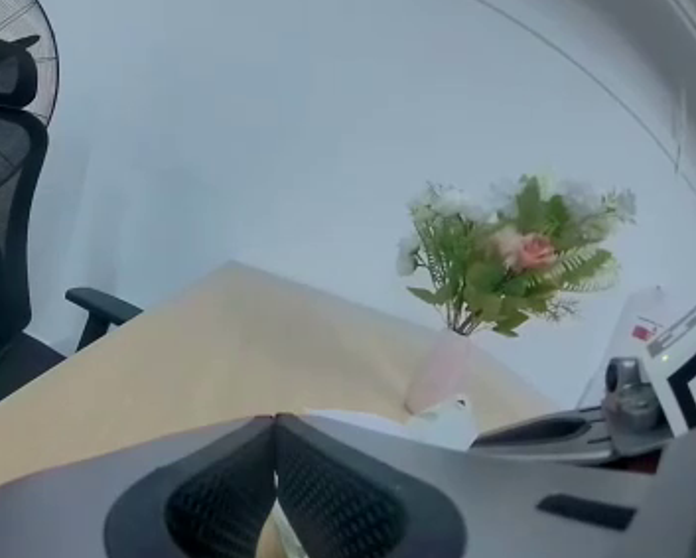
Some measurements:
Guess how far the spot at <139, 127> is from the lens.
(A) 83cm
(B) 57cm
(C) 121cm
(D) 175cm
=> (A) 83cm
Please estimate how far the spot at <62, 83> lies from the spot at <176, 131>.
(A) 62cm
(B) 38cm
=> (A) 62cm
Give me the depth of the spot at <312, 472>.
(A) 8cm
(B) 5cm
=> (A) 8cm
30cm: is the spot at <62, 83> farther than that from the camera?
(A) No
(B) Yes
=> (B) Yes
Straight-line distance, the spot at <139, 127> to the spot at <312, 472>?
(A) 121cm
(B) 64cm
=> (A) 121cm
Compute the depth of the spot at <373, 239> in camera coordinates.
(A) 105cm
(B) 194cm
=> (A) 105cm
